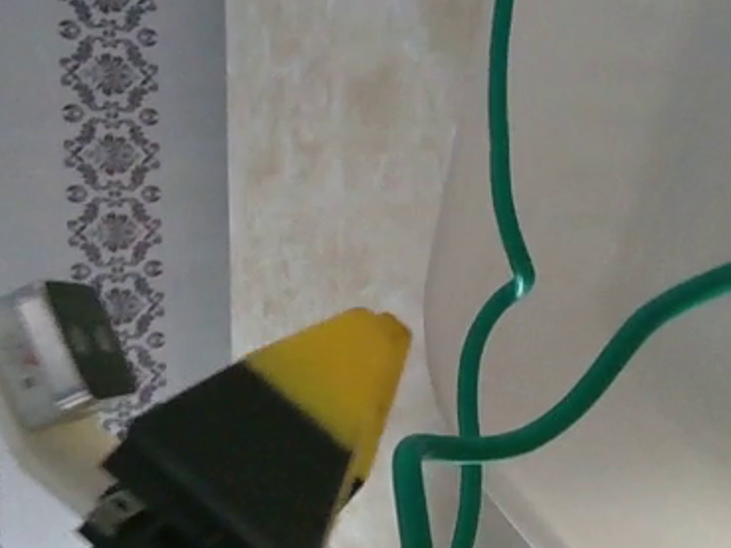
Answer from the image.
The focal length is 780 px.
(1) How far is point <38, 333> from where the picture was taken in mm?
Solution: 241 mm.
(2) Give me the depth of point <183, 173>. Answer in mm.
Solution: 642 mm.
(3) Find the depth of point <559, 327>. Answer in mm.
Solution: 281 mm.
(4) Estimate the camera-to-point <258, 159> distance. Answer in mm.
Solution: 536 mm.
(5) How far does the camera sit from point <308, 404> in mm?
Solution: 187 mm.
